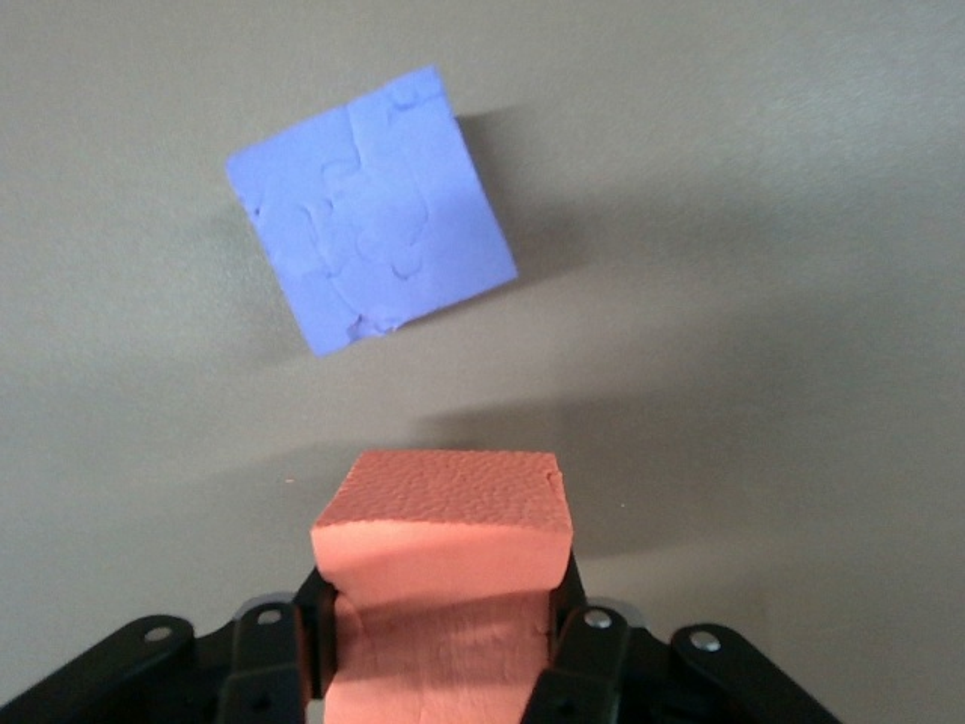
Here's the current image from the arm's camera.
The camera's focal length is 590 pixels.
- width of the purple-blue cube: 2.3 in
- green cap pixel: No green cap in this image
